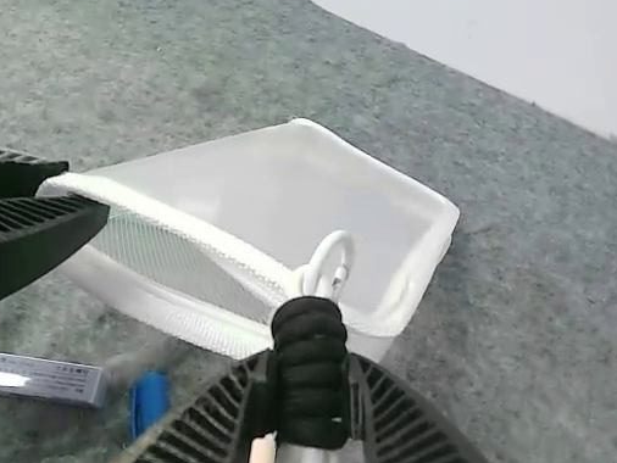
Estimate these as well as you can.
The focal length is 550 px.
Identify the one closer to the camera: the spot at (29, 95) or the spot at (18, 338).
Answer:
The spot at (18, 338)
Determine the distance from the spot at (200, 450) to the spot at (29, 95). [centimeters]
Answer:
~35.9 centimeters
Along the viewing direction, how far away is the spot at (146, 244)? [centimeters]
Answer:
~18.0 centimeters
